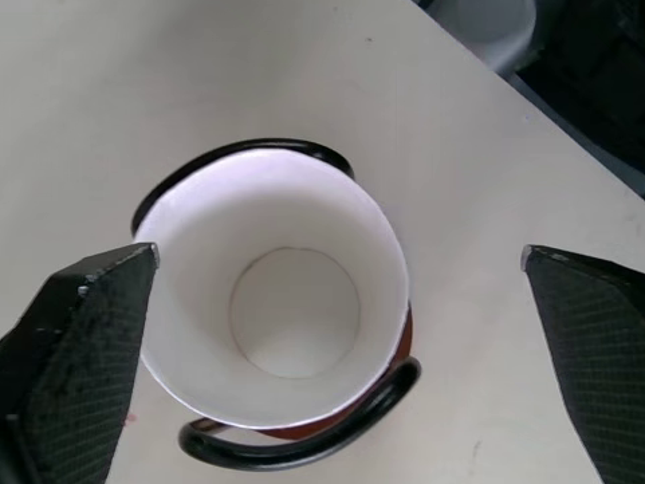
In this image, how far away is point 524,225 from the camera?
253 mm

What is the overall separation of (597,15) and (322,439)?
0.349m

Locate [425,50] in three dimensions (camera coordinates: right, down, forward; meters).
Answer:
(0.054, -0.101, 0.278)

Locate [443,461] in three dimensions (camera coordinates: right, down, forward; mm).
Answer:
(50, 92, 227)

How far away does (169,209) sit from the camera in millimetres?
149

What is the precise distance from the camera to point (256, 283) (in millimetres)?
243

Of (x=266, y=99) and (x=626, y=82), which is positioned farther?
(x=626, y=82)

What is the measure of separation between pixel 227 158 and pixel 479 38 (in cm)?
34.2

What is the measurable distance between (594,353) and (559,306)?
1.1 cm

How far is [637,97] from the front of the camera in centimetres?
37.5

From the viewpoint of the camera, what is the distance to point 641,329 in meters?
0.073

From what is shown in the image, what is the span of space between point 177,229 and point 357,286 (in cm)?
9.7

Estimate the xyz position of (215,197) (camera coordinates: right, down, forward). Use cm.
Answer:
(-3.2, -1.3, 15.8)

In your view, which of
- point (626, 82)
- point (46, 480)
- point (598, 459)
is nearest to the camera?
point (46, 480)

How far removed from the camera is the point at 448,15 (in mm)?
431

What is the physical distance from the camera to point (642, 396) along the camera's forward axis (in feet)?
0.240

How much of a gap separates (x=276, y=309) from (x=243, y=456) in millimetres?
104

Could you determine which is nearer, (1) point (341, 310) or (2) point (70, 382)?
(2) point (70, 382)

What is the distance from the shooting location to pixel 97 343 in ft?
0.237

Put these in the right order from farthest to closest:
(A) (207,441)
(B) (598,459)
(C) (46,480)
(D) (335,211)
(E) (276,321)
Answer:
1. (E) (276,321)
2. (D) (335,211)
3. (A) (207,441)
4. (B) (598,459)
5. (C) (46,480)

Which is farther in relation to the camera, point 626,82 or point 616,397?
point 626,82

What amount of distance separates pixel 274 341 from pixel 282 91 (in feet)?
0.416

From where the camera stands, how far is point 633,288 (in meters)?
0.077
